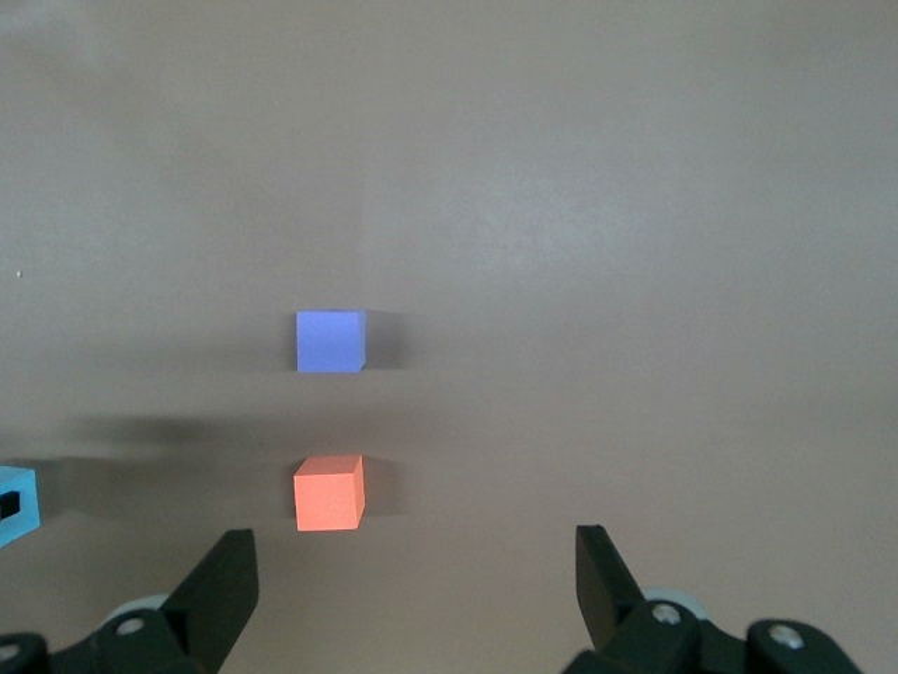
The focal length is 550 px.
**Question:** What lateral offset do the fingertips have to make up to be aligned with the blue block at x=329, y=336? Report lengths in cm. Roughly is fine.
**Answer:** Left by 11 cm

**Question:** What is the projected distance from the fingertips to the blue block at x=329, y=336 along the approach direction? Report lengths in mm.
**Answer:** Around 370 mm

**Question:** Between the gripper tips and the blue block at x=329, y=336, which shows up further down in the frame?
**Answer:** The gripper tips

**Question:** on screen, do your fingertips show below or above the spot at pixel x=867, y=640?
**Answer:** Above

